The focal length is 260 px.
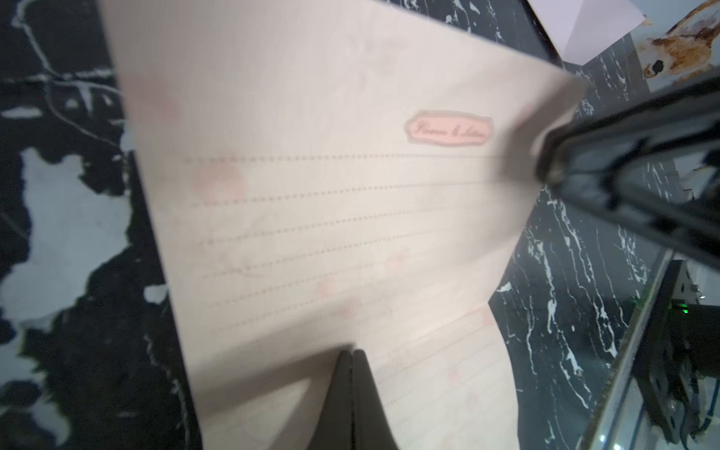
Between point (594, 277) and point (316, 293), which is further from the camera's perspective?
point (594, 277)

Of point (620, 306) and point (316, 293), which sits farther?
point (620, 306)

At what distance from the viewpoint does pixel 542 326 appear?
0.558ft

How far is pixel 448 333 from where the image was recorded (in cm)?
12.9

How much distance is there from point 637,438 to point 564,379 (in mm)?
114

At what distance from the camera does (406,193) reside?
0.078 metres

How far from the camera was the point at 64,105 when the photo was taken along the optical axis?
0.068 metres

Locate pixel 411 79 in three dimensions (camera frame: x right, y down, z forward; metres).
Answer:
(0.013, -0.034, 0.063)

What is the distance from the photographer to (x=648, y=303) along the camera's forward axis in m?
0.268

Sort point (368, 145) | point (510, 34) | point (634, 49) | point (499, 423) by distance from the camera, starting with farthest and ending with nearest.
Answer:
point (634, 49) → point (510, 34) → point (499, 423) → point (368, 145)

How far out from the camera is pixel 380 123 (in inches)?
2.51

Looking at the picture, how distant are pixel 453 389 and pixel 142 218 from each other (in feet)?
0.465

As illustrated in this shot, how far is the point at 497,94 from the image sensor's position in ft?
0.249

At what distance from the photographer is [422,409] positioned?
0.114 m

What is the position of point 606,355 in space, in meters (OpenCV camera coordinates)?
(0.195, 0.096, 0.209)

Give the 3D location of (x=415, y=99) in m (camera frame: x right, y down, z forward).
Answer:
(0.014, -0.030, 0.065)

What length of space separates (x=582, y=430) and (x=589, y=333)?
6.1 centimetres

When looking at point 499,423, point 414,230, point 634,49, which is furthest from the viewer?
point 634,49

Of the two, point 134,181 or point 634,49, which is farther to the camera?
point 634,49

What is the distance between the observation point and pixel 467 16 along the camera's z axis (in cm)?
17.2

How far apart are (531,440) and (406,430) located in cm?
9.3

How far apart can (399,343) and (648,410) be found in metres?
0.279
